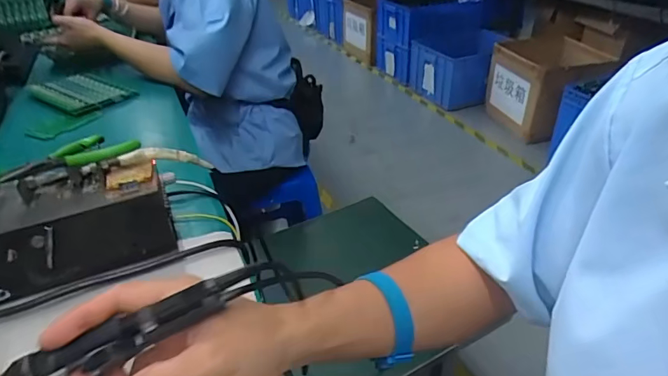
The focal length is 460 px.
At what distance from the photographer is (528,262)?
35.3 centimetres

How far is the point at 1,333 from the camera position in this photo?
0.378m

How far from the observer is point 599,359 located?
0.893ft

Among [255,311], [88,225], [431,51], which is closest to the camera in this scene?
[255,311]

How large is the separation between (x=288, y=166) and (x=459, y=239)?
27.97 inches

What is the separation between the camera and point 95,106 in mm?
738

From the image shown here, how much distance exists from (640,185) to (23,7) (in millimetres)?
1287

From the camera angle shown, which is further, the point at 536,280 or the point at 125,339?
the point at 536,280

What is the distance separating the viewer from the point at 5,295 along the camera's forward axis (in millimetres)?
390

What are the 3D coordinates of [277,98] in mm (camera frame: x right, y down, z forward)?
(-126, -201, 1026)

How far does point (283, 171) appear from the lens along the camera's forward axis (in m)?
1.075

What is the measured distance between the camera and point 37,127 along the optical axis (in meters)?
0.690

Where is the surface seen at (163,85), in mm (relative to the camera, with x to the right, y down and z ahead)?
(-308, -186, 826)

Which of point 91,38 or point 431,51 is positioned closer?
point 91,38

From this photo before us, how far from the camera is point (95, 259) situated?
1.367 ft

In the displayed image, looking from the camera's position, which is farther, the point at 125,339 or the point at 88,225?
the point at 88,225

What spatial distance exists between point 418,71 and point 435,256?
241.2cm

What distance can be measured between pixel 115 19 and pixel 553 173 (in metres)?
1.047

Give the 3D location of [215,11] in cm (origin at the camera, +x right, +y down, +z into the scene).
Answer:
(-21.0, -31.2, 80.7)

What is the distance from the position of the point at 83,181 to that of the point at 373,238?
0.610 meters

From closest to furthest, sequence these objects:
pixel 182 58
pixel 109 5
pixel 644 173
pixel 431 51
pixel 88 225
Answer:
1. pixel 644 173
2. pixel 88 225
3. pixel 182 58
4. pixel 109 5
5. pixel 431 51

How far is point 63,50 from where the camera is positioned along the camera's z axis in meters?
0.873

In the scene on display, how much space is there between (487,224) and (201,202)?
312 mm
